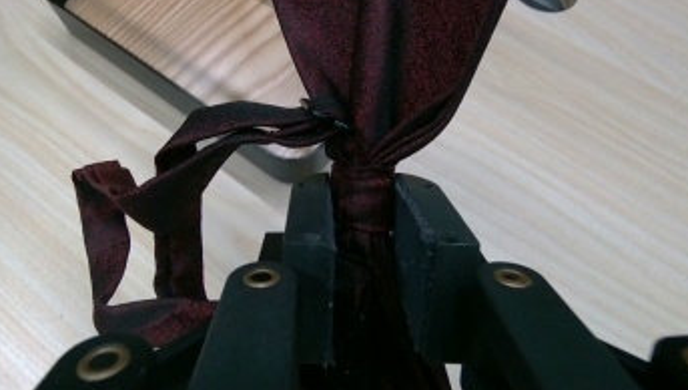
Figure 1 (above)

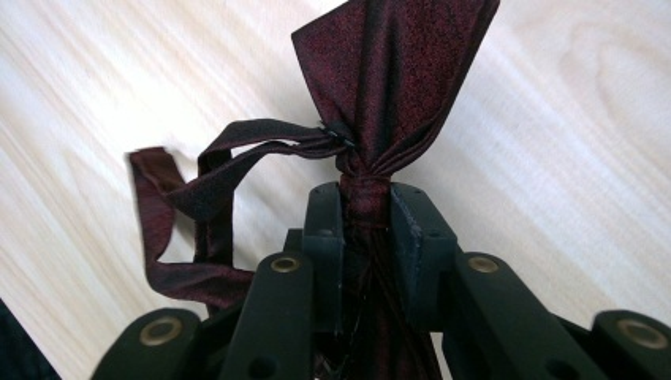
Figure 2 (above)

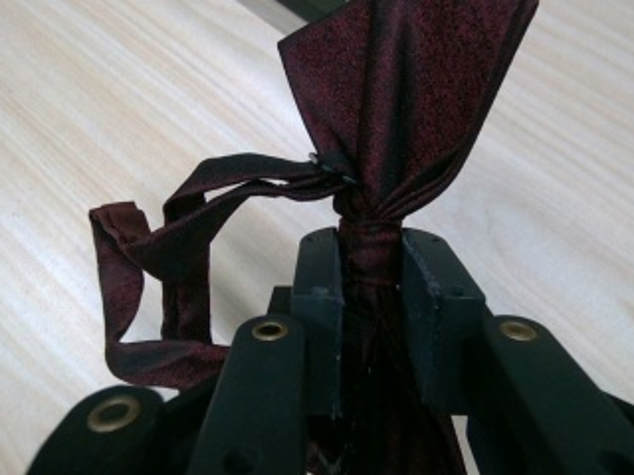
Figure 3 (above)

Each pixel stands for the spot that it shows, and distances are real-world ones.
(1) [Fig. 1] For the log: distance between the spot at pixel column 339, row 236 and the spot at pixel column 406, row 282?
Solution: The actual distance between the spot at pixel column 339, row 236 and the spot at pixel column 406, row 282 is close to 0.019 meters.
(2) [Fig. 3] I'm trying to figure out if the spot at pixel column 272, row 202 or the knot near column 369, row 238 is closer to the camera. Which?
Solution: In the comparison between the spot at pixel column 272, row 202 and the knot near column 369, row 238, the closer to the camera is the knot near column 369, row 238.
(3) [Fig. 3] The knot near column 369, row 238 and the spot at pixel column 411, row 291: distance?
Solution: The direct distance between the knot near column 369, row 238 and the spot at pixel column 411, row 291 works out to 0.015 meters.
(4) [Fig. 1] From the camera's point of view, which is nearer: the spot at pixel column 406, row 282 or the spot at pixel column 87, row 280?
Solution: Measured from the camera, the closer of the spot at pixel column 406, row 282 and the spot at pixel column 87, row 280 is the spot at pixel column 406, row 282.
